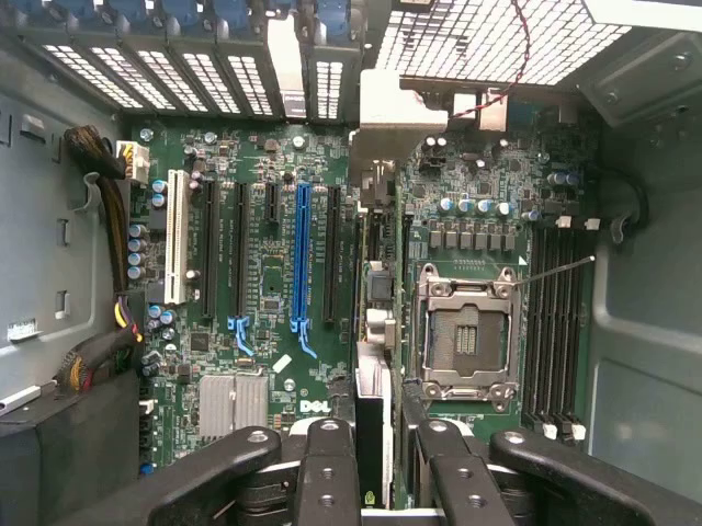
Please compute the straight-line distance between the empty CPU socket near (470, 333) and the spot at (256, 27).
about 22.5 cm
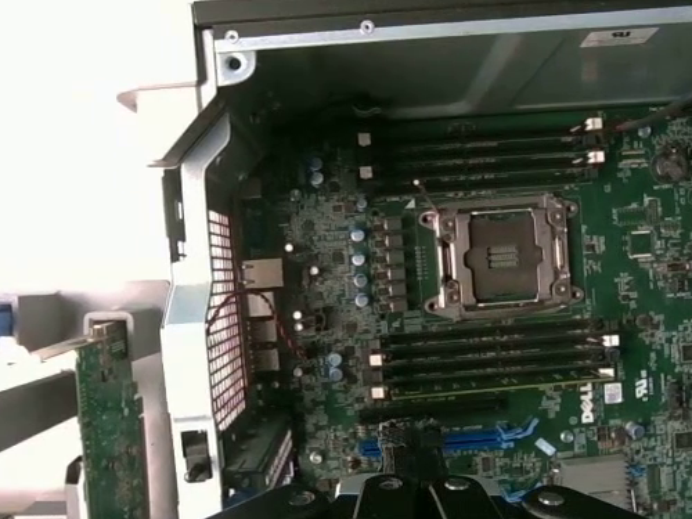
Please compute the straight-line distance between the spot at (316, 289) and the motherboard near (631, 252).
about 20.6 cm
